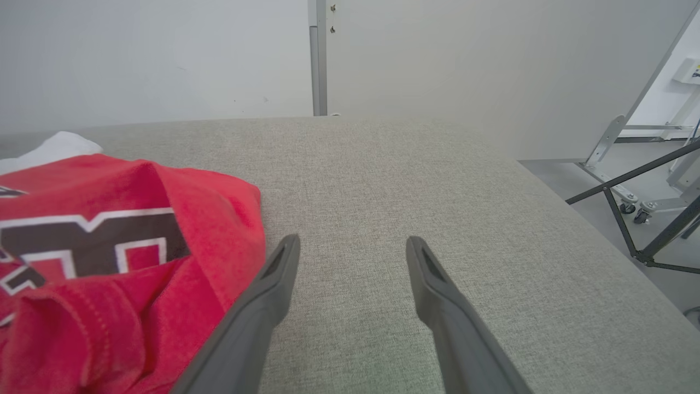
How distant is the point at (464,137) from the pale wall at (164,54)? 0.551 m
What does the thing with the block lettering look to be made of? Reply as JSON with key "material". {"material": "fabric"}
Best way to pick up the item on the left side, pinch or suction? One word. Pinch
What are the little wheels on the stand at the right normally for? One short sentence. They let the stand be rolled around on the floor.
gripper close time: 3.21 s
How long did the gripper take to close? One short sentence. The gripper took 3.21 s to close.
